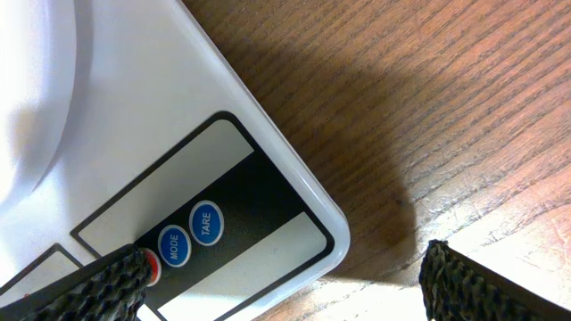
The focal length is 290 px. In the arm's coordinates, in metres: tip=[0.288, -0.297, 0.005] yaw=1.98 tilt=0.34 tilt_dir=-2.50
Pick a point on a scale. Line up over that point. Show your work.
Scale: pixel (134, 116)
Going straight down, the gripper lands at: (284, 263)
Error right in the picture ≈ -0.043 m
Error up in the picture ≈ 0.047 m
Picture right, in the arm's axes = (cos(yaw), sin(yaw)) = (cos(1.98), sin(1.98)) = (-0.398, 0.917)
Picture up, in the arm's axes = (-sin(yaw), cos(yaw)) = (-0.917, -0.398)
Move = error right × picture right + error up × picture up = -0.043 × (-0.398, 0.917) + 0.047 × (-0.917, -0.398) = (-0.026, -0.058) m
Target = tip + move = (0.288, -0.297) + (-0.026, -0.058) = (0.262, -0.355) m
Length of the move = √((-0.026)² + (-0.058)²) = 0.064 m
Lined up before the move (within 0.02 m)? 0.064 ≥ 0.02, so no
